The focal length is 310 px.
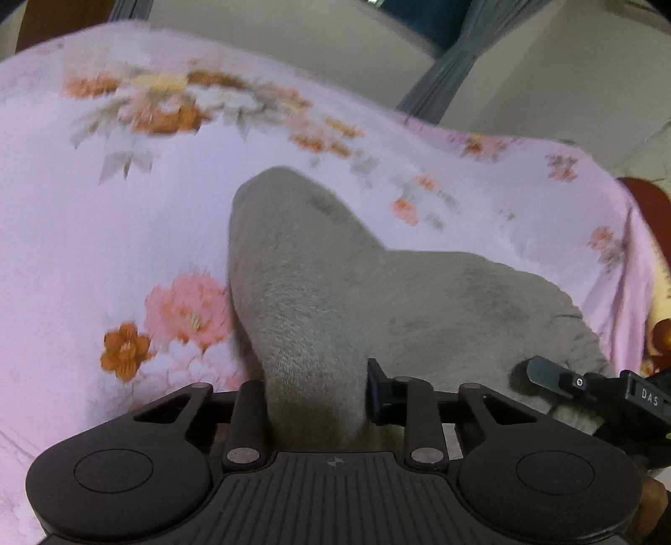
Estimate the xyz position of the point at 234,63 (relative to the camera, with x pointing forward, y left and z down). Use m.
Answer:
(0.617, 0.259, -0.582)

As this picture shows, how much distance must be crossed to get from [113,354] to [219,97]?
440 millimetres

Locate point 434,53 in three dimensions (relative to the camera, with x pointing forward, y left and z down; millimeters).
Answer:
(1468, -616, -1472)

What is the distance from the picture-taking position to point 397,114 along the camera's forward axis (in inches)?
43.81

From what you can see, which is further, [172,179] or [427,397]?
[172,179]

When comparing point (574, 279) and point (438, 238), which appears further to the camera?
point (574, 279)

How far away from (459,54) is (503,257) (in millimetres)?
1643

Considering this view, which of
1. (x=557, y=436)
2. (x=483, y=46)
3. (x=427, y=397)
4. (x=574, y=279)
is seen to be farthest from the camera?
(x=483, y=46)

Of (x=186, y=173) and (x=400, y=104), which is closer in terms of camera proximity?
(x=186, y=173)

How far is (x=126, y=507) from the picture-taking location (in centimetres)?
3.7

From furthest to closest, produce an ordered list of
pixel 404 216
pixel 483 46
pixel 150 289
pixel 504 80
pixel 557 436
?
pixel 504 80 > pixel 483 46 > pixel 404 216 > pixel 150 289 > pixel 557 436

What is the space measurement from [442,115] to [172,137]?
1918 mm

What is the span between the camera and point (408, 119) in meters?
1.103

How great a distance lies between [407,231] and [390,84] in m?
1.704

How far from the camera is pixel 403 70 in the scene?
153.8 cm

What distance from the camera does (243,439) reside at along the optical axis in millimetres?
68

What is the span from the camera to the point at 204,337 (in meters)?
0.169

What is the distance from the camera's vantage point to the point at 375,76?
155.3 centimetres

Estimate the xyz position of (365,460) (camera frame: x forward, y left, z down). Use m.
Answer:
(0.062, -0.006, 0.038)

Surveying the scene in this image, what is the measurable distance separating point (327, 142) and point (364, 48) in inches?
59.26

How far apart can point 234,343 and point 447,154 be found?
3.012 ft

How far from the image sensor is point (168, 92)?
343 mm

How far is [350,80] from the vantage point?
1.556 meters
